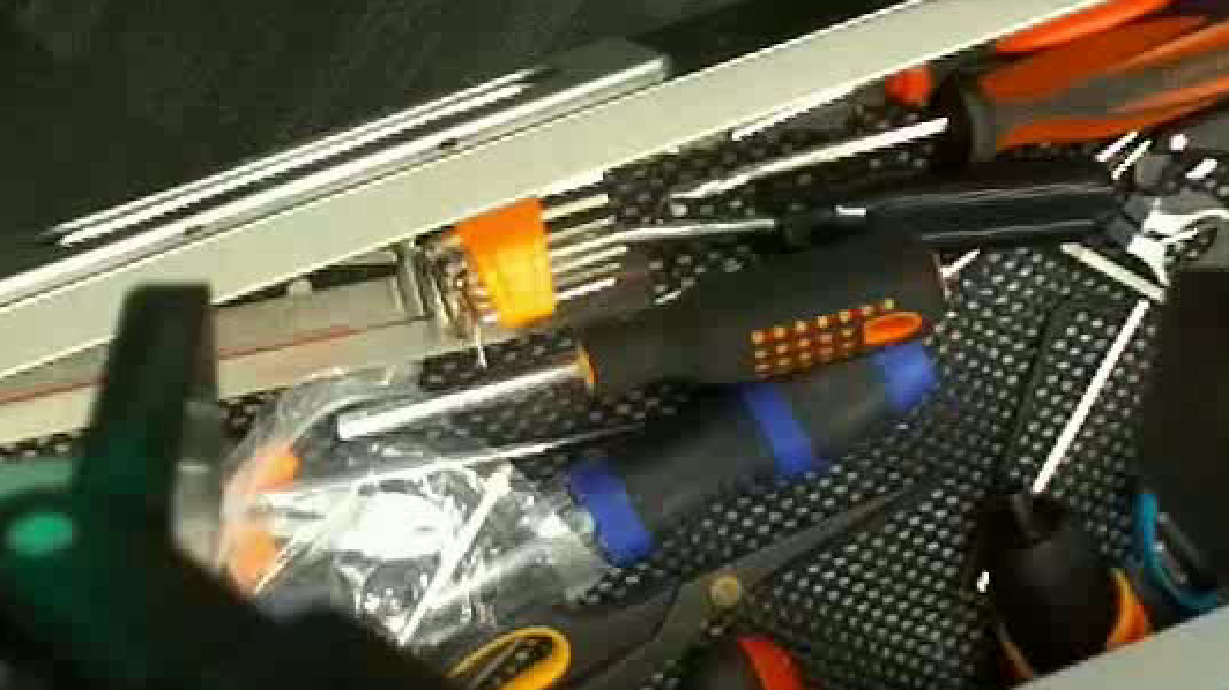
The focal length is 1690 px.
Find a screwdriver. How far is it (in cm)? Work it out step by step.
Location: (816, 305)
Edge pixels: (345, 415), (941, 277)
Apparent span = √((941 − 345)² + (415 − 277)²) = 612 px
Actual span ≈ 17.2 cm
Distance from the camera = focal length × actual span / apparent span = 1690 × 17.2 / 612 = 47.5 cm
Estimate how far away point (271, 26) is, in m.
1.200
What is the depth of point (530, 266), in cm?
47.6
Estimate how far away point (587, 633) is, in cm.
51.2
